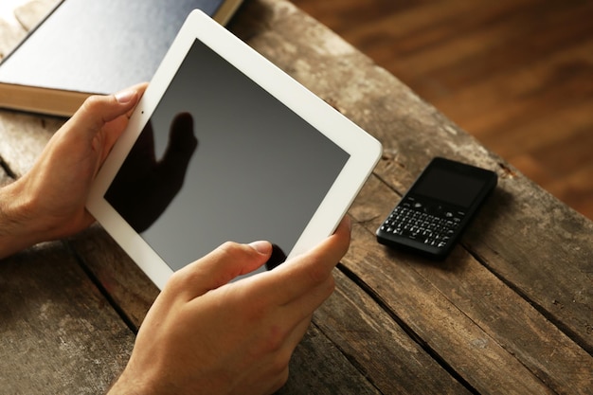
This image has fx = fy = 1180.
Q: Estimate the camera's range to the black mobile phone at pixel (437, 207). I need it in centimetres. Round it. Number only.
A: 104
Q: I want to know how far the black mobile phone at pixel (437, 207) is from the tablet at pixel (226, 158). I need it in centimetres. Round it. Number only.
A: 20
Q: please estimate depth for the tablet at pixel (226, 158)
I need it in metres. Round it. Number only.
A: 0.95
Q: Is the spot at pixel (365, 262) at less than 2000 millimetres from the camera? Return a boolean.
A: true
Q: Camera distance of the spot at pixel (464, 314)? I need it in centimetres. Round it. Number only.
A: 97
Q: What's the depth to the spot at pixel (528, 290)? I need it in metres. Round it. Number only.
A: 0.99
